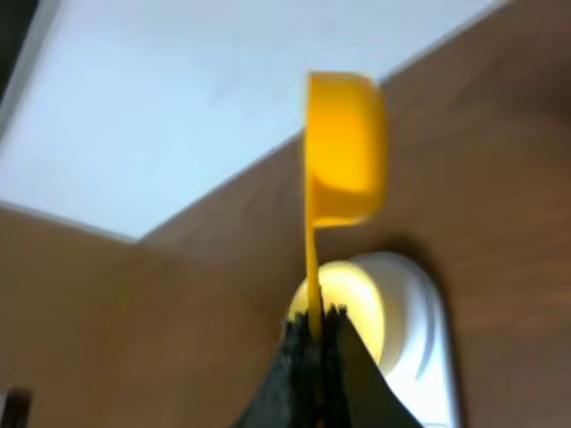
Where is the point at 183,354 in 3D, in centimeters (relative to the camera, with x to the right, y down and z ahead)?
(-17.7, 24.8, 68.9)

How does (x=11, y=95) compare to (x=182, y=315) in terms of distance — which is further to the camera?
(x=182, y=315)

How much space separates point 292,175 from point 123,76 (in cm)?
27.9

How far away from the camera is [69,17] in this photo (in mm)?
469

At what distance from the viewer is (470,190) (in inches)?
14.73

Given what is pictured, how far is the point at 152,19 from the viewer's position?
0.463m

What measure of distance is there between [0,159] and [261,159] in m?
0.500

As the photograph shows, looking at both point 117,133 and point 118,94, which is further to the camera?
point 117,133

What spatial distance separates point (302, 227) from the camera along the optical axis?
21.74 inches

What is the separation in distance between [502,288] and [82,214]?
36.74 inches

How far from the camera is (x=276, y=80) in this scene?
0.536 m

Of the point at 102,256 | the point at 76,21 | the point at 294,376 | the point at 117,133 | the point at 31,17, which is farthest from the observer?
the point at 102,256

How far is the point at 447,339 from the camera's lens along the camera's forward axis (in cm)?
33.1

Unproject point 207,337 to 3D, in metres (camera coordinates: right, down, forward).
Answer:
(-0.128, 0.205, 0.651)

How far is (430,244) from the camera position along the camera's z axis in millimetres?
389

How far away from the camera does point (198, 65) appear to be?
521 millimetres

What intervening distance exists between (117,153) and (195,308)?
31.6cm

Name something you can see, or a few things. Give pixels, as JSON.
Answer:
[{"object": "scoop", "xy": [345, 149]}]
